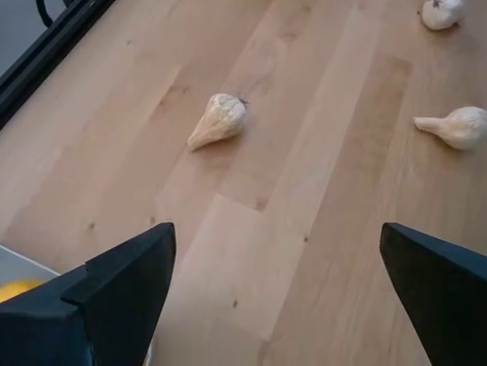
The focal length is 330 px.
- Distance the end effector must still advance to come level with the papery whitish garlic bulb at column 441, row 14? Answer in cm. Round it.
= 36
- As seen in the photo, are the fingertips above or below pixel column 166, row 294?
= above
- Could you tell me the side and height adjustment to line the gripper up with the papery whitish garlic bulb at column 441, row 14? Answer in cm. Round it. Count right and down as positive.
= [23, -12]
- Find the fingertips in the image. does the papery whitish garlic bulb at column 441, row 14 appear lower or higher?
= higher
